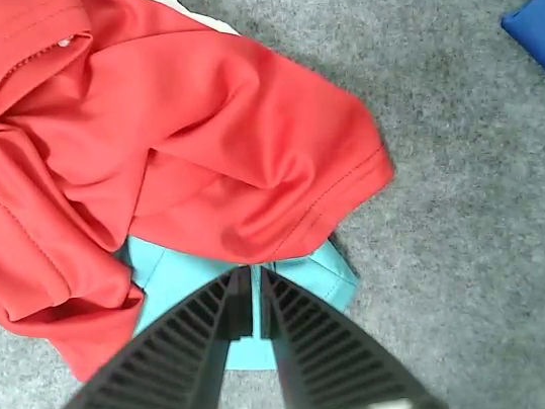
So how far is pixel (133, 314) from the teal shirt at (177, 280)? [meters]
0.031

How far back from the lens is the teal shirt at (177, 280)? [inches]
9.3

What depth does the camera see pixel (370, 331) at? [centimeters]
26.4

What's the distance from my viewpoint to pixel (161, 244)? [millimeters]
216

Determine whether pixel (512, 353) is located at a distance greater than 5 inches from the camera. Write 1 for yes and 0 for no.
1

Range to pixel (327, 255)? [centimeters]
24.9

